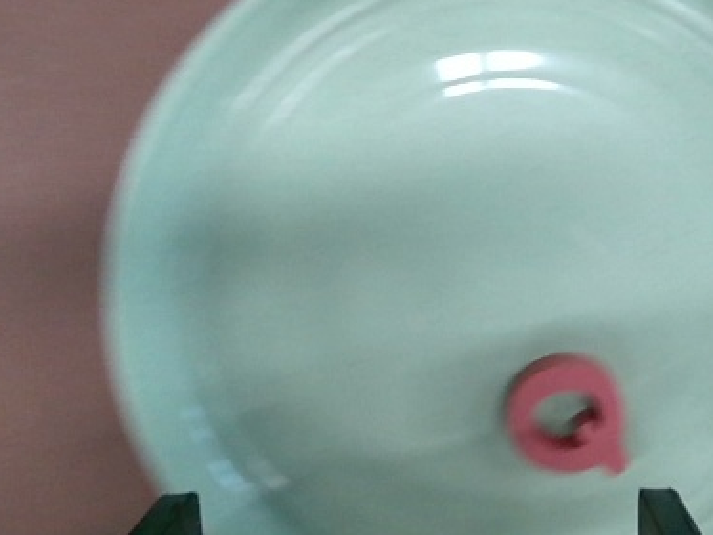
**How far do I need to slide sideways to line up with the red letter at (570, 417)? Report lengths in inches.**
right by 1.5in

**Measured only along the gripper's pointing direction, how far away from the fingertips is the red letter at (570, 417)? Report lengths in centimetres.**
4.1cm

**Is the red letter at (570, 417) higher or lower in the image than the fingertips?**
higher

